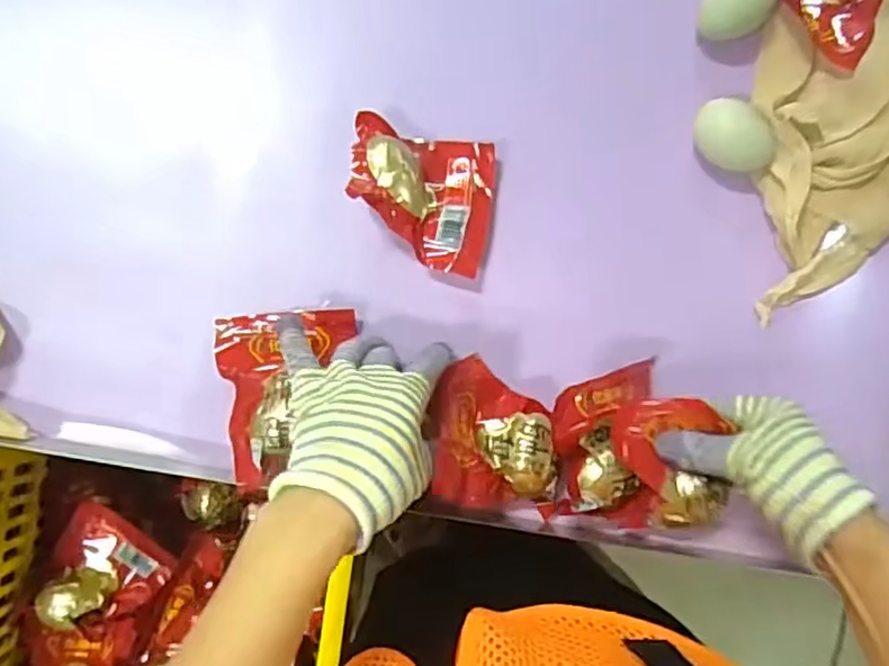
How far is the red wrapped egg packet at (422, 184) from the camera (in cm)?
49.8
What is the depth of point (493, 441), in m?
0.445
